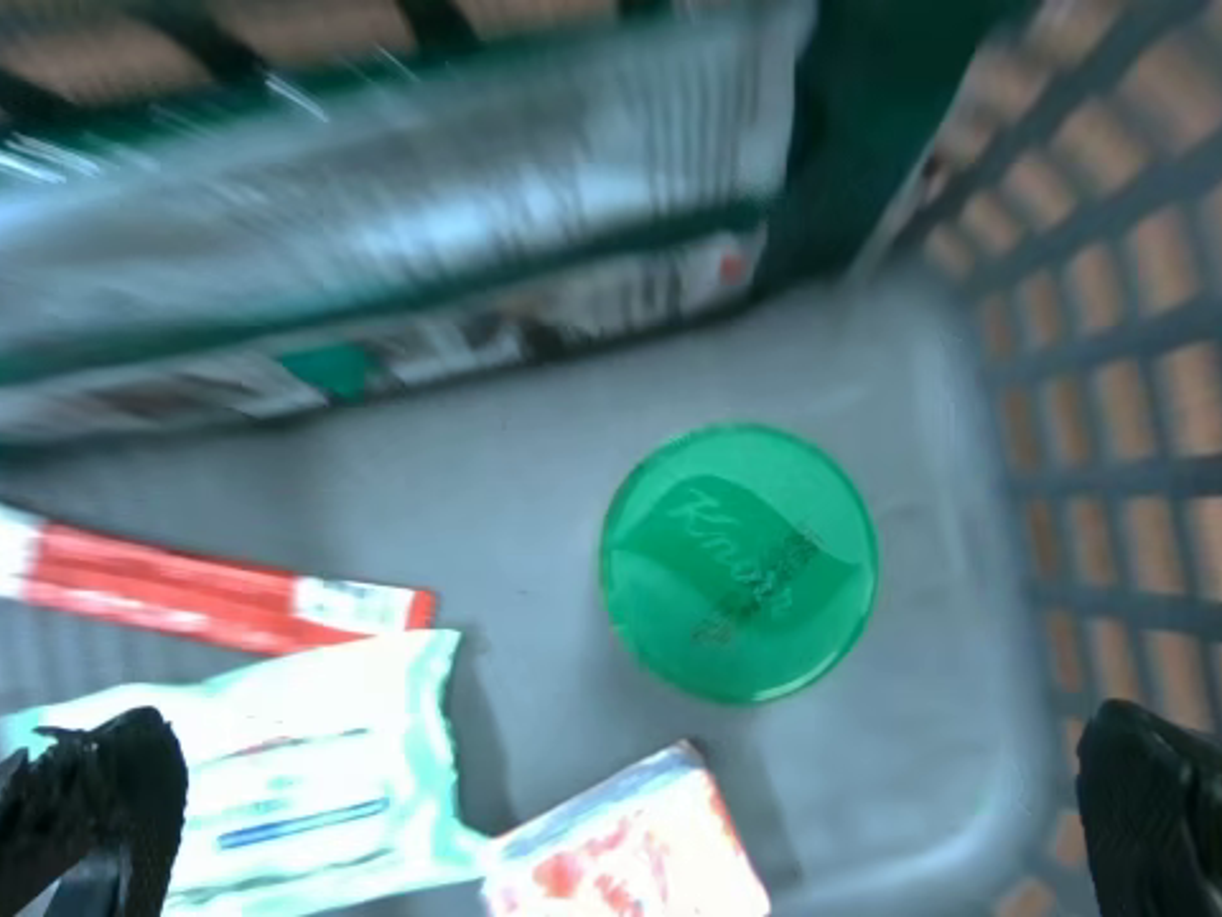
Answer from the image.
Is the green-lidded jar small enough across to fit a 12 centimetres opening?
Yes.
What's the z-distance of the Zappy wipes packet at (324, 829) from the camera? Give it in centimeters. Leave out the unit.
24.5
